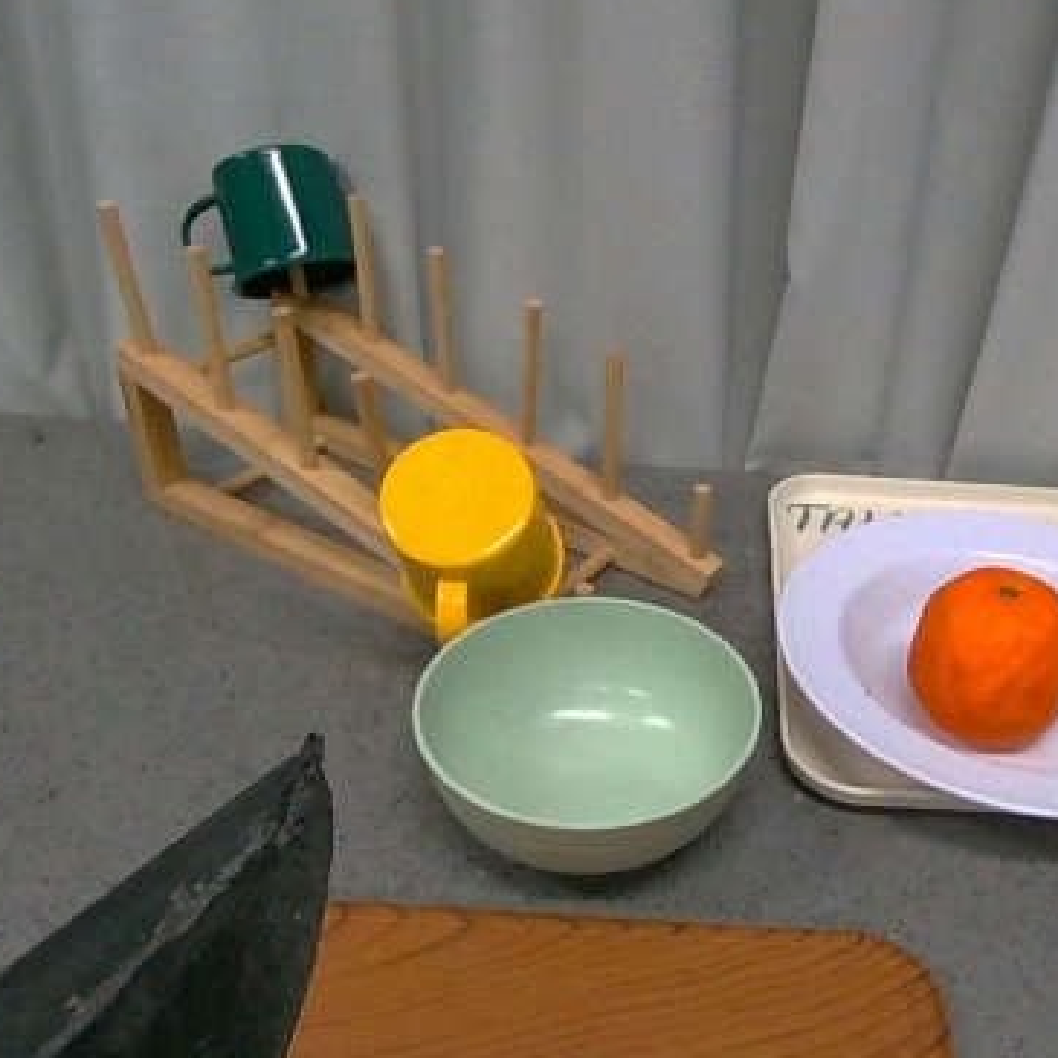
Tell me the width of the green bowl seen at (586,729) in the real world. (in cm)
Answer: about 13.2 centimetres
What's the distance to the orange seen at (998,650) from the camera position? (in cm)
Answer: about 49.3 centimetres
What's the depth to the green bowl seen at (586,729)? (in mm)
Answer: about 508 millimetres
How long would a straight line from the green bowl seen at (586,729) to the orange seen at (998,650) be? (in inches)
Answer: about 7.1 inches
